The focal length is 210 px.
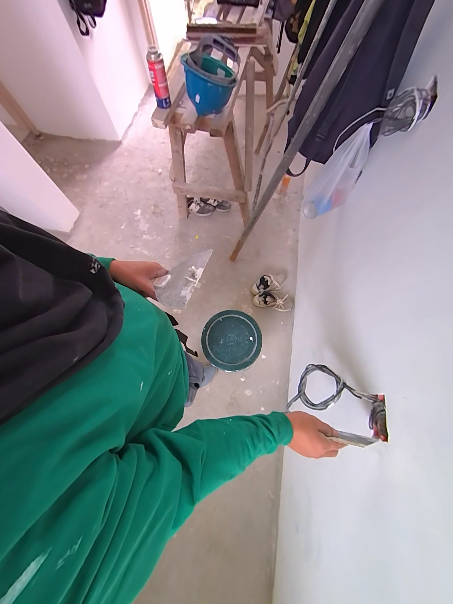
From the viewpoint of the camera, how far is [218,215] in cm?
179.5

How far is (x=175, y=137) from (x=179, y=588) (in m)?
2.241

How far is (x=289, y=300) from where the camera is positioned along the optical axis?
1451 mm

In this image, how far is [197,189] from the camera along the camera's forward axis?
4.704 ft

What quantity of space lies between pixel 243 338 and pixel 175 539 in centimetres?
106.4

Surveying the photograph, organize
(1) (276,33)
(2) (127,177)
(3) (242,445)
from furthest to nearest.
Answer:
(2) (127,177)
(1) (276,33)
(3) (242,445)

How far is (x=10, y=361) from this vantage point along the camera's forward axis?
13.7 centimetres

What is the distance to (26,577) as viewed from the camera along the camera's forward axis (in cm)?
10.7

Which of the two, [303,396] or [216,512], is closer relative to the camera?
[303,396]

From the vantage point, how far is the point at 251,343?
1.067m

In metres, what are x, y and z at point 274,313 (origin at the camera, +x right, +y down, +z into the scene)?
(0.331, 0.079, 1.455)

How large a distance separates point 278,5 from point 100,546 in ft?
7.100

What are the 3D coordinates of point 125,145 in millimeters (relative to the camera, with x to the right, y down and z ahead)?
(-1010, -1567, 2115)

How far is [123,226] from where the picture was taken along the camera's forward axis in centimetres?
177.0

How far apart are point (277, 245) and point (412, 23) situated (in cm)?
119.5

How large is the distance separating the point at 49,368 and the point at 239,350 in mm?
944

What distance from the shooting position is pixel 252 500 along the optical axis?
1075mm

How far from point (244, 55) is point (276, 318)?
1.412 meters

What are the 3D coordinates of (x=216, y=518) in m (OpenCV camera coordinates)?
(-0.050, 1.095, 1.071)

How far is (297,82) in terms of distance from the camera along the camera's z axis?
1152 mm

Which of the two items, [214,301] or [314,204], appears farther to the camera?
[214,301]

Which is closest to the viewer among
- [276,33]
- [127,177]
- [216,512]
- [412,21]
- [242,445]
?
[242,445]

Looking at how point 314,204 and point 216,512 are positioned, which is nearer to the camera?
point 314,204
